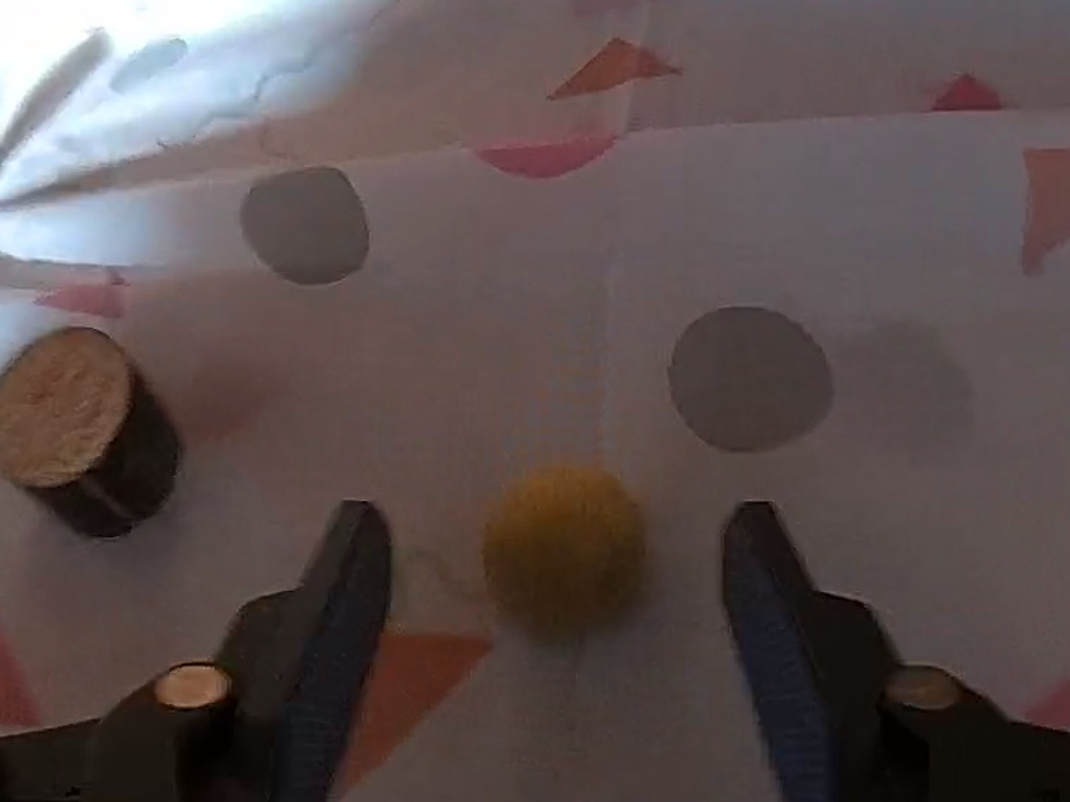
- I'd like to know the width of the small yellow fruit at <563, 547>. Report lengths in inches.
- 1.0 inches
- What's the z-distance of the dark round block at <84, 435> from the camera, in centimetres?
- 13.9 centimetres
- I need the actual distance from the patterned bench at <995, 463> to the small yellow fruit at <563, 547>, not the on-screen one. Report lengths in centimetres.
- 7.9 centimetres
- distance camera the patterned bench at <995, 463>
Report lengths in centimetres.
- 13.7 centimetres
